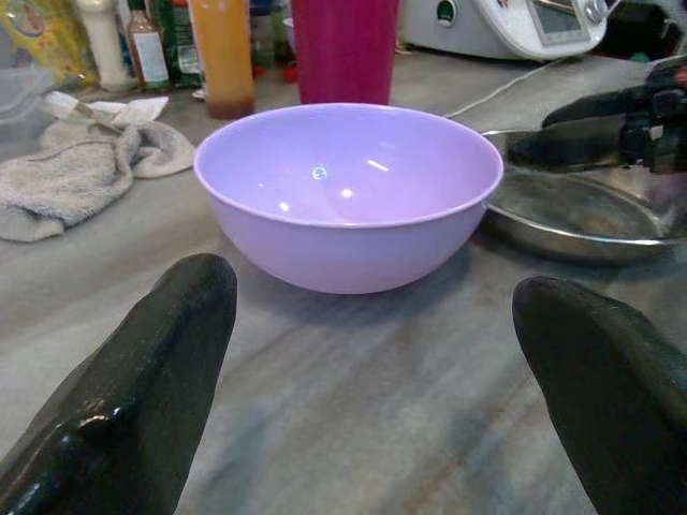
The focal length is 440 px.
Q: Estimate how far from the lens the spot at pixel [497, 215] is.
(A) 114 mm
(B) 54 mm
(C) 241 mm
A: C
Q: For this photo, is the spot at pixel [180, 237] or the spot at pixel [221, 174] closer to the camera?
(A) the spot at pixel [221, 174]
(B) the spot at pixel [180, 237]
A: A
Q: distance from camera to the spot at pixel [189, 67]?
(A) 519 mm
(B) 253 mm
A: A
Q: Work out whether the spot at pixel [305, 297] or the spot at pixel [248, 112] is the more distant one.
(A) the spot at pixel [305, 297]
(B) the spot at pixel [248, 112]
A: B
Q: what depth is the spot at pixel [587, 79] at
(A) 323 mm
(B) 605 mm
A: B
